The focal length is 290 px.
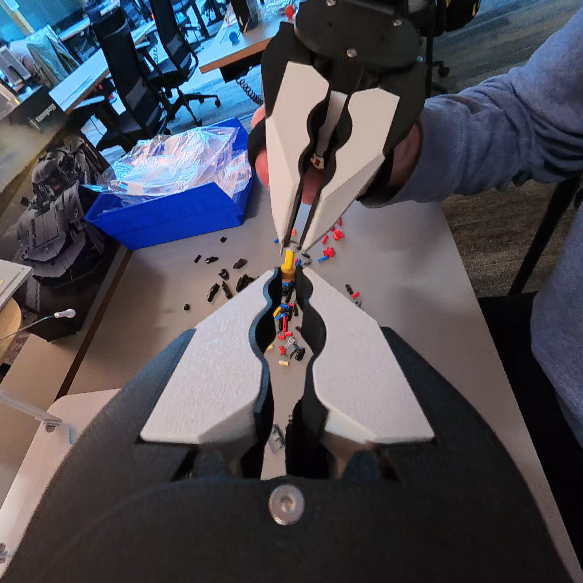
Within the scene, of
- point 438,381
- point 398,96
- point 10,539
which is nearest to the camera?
point 438,381

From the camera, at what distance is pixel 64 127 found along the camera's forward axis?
575mm

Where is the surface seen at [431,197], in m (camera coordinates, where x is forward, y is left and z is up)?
(0.302, -0.141, 0.095)

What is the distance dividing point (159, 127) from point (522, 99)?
8.558 feet

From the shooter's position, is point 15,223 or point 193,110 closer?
point 15,223

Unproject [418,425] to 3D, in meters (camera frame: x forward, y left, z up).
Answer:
(0.065, -0.028, -0.030)

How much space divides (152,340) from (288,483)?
1.495 feet

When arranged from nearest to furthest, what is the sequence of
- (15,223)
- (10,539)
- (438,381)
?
(438,381), (10,539), (15,223)

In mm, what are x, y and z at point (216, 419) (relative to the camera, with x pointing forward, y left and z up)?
(66, 17, -29)

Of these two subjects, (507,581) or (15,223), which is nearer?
(507,581)

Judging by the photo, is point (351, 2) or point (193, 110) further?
point (193, 110)

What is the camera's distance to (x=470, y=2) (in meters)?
1.54

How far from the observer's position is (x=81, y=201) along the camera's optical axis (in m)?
0.58

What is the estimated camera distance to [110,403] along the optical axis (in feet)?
0.23

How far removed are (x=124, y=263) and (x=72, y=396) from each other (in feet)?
0.91

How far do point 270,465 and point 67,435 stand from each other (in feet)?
0.96

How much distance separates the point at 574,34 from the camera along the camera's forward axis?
0.26 m

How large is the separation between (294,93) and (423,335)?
10.54 inches

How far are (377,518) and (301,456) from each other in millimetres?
262

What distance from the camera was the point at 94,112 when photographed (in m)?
2.08

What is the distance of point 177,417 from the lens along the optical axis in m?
0.07

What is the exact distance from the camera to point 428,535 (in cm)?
4.4

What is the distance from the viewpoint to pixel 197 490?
0.05 m
